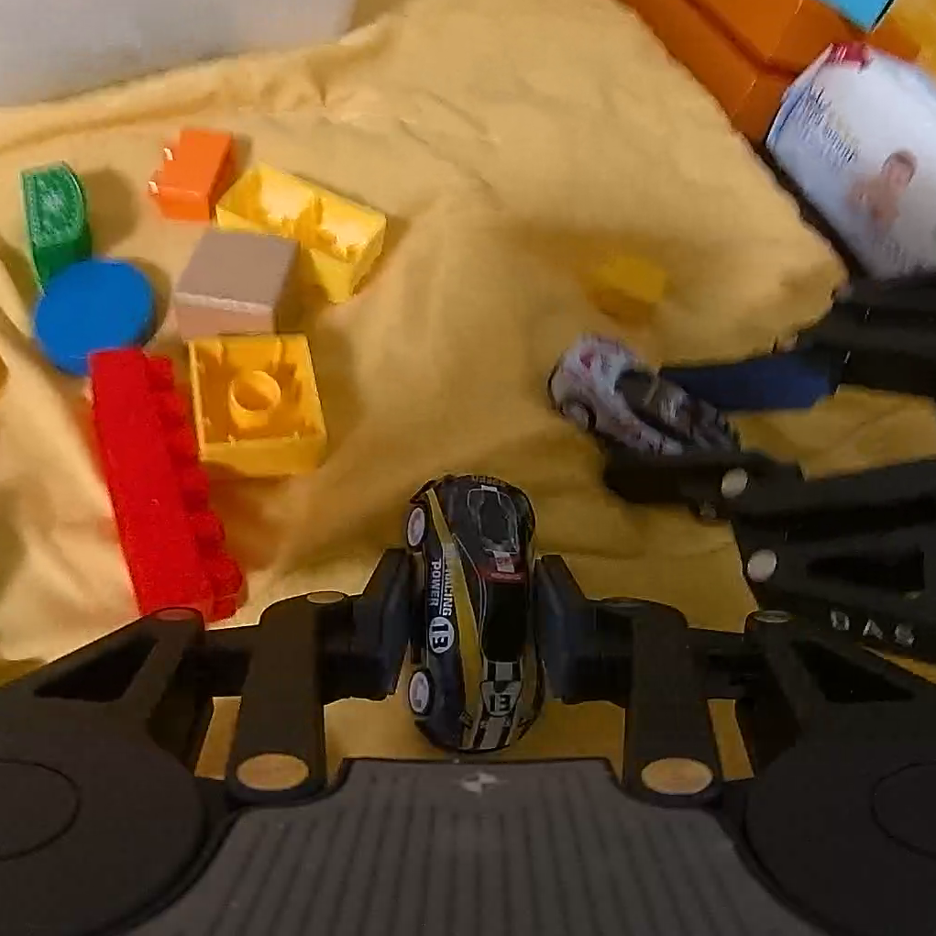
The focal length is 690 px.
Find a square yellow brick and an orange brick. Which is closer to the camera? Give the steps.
Square yellow brick: at (256, 404), depth ≈ 15.9 cm
Orange brick: at (194, 173), depth ≈ 19.9 cm
Compare the depths: 15.9 < 19.9
Closer: square yellow brick
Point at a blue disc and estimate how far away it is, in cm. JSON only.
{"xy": [93, 315], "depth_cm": 17.1}
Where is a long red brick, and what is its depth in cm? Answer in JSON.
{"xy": [158, 485], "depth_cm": 13.7}
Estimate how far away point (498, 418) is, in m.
0.194
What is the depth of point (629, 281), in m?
0.221
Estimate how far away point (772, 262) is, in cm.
26.5
